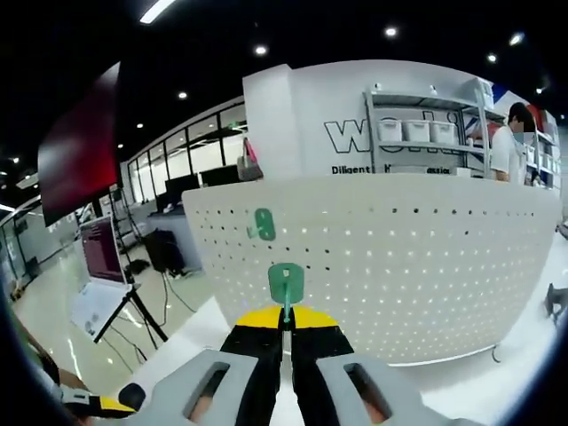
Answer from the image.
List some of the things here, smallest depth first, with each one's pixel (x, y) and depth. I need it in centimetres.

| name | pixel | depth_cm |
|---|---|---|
| white storage bin | [414, 130] | 144.9 |
| white storage bin | [388, 130] | 159.0 |
| black computer monitor | [162, 201] | 226.0 |
| black computer monitor | [175, 187] | 235.9 |
| black computer monitor | [225, 175] | 337.6 |

